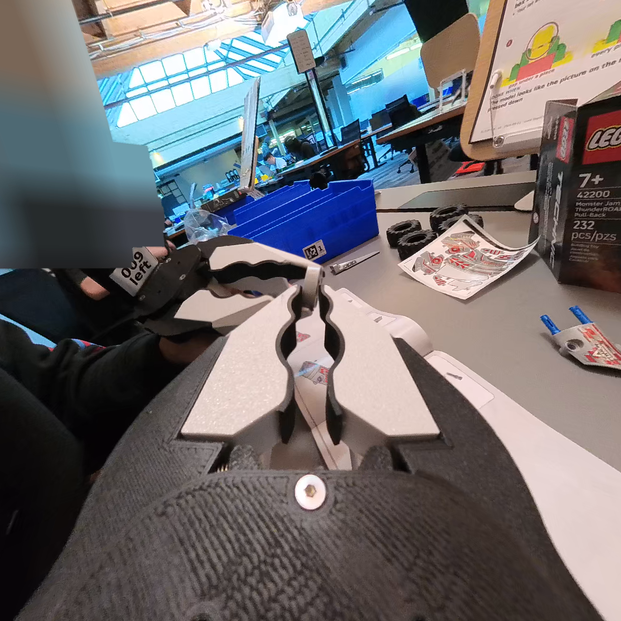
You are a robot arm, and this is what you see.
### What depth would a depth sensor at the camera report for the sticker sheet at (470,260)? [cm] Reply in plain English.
32.4 cm.

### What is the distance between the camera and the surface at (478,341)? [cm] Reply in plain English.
Maybe 22.3 cm.

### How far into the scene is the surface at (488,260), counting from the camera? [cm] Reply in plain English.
Somewhere near 31.3 cm.

